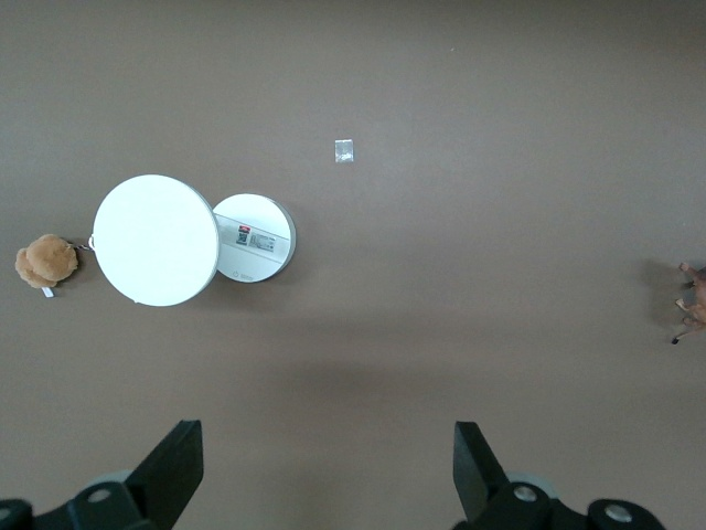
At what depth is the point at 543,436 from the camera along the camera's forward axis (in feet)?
2.00

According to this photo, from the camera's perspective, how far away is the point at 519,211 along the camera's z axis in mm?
578

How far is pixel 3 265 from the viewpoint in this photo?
2.030 ft

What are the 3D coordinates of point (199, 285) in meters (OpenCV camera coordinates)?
(-0.140, 0.014, 0.381)

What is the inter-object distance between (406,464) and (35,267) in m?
0.59

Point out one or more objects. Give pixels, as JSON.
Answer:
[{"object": "lion statue", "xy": [701, 301]}]

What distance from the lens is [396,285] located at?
0.60 m

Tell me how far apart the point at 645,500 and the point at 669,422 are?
12.1cm

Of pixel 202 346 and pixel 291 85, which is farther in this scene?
pixel 202 346

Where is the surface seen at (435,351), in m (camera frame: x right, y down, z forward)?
(0.111, 0.115, 0.604)

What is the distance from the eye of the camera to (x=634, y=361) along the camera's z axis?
1.944 ft

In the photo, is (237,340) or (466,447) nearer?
(466,447)

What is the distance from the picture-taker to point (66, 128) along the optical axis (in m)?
0.59

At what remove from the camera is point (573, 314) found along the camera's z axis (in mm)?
589

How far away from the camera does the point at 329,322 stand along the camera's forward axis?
606mm

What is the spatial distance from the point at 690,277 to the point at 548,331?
0.660 ft

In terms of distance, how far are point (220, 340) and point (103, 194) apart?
26.4 centimetres

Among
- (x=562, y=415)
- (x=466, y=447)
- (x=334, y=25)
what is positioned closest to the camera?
(x=466, y=447)
